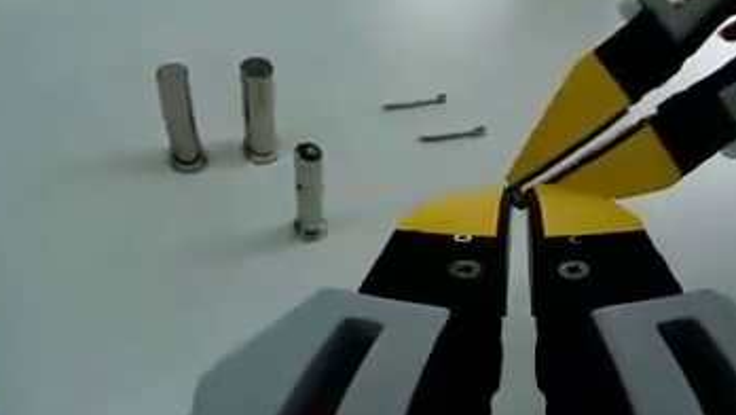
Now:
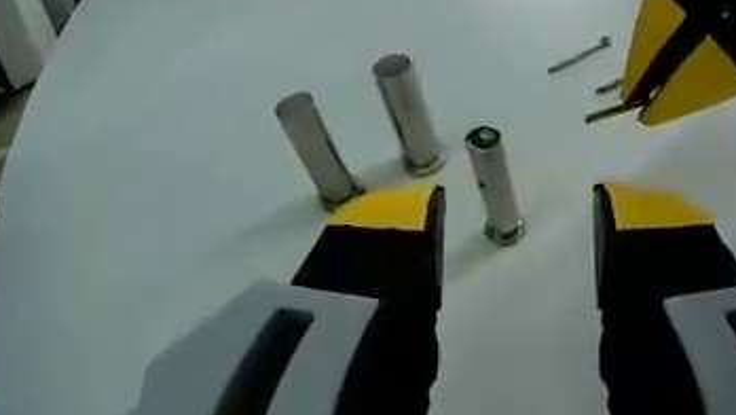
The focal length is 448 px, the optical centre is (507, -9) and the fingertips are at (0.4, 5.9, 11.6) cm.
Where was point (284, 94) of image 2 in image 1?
[165, 60]
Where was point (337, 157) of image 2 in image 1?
[193, 126]
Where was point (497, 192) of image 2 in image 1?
[310, 197]
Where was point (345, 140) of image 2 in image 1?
[201, 112]
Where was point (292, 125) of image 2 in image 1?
[165, 91]
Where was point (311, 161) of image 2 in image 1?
[173, 125]
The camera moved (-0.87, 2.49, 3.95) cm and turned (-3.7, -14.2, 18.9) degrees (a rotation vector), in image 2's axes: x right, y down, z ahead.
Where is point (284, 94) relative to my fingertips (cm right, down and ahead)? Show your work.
In image 1: (165, 60)
Lens distortion: too large to triangulate
Estimated depth ~ 28.9 cm
Right of the camera ~ -16.2 cm
Down from the camera ~ 7.4 cm
Offset = (right, down, depth) - fingertips = (-16.2, 7.4, 28.9) - (0.4, 5.9, 11.6) = (-16.6, 1.5, 17.3) cm
If I closed now, would that point be between the fingertips? no
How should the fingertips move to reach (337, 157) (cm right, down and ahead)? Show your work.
In image 1: (193, 126)
Lens distortion: too large to triangulate
Estimated depth ~ 19.4 cm
Right of the camera ~ -8.2 cm
Down from the camera ~ 8.0 cm
Offset = (right, down, depth) - fingertips = (-8.2, 8.0, 19.4) - (0.4, 5.9, 11.6) = (-8.6, 2.1, 7.8) cm
If I closed now, would that point be between the fingertips? no
